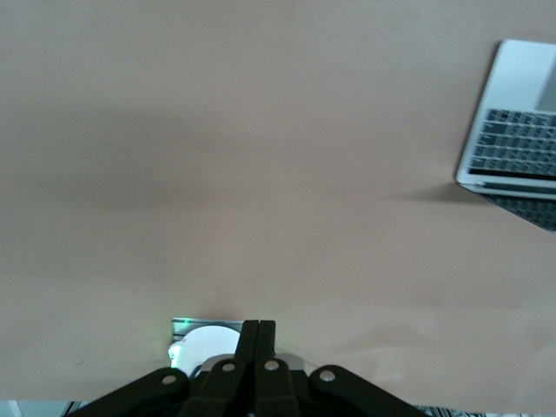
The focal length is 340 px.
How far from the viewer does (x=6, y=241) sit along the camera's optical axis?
22.66 inches

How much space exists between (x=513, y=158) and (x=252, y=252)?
45.6 cm

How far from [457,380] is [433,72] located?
0.679m

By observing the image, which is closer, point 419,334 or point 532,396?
point 419,334

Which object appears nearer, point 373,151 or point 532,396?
point 373,151

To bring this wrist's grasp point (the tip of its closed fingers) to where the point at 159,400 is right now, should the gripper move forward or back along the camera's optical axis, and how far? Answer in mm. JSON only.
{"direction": "back", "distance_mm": 63}

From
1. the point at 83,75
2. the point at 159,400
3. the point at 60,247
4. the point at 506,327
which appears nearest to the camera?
the point at 159,400

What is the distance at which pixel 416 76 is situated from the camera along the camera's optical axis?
47.9 cm

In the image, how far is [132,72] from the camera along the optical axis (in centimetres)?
46.5

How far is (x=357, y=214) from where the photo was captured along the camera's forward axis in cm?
57.2

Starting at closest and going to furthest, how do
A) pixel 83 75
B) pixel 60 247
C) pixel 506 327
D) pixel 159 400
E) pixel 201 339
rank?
1. pixel 159 400
2. pixel 83 75
3. pixel 60 247
4. pixel 201 339
5. pixel 506 327

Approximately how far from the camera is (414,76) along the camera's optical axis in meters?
0.479

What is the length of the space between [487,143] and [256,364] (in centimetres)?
54.6

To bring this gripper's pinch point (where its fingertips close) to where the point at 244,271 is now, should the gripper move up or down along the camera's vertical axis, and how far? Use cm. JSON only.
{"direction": "down", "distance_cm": 4.6}

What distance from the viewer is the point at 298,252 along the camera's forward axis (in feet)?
1.976

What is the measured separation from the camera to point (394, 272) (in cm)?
62.8

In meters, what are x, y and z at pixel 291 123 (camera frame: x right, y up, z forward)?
(0.016, 0.132, 0.503)

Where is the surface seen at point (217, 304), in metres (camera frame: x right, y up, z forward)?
(-0.122, -0.178, 0.649)

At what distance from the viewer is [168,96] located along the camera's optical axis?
0.481 metres

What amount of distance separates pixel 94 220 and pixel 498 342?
839 millimetres

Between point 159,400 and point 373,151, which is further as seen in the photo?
point 373,151

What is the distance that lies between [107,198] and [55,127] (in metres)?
0.127

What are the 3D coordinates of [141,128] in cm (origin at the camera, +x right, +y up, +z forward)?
(-20.8, 12.5, 49.9)

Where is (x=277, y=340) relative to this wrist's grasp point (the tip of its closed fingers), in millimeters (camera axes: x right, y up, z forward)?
(4, -204, 529)

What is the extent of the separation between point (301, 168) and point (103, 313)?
1.560ft

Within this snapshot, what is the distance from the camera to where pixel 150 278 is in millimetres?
617

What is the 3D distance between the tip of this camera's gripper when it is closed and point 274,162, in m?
0.391
